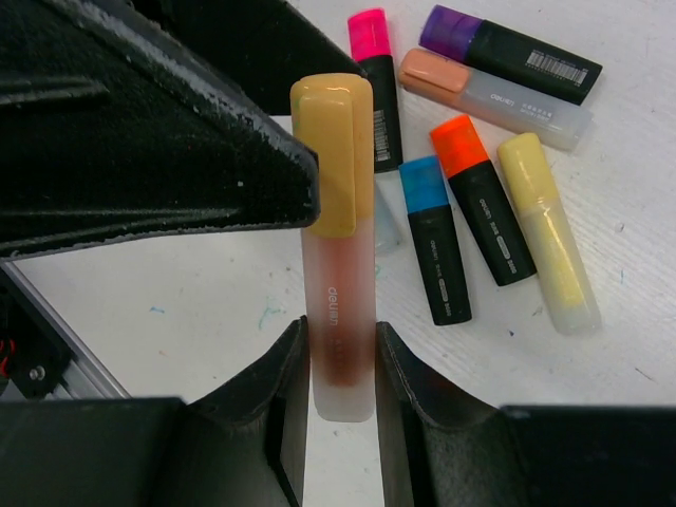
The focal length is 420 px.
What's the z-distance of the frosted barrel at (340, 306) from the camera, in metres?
0.13 metres
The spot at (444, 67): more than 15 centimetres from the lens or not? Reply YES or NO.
YES
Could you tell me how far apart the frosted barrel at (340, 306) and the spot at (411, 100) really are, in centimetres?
19 centimetres
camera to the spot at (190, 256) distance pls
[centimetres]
34 centimetres
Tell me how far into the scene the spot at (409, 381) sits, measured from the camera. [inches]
3 inches
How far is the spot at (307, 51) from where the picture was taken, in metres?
0.12 metres
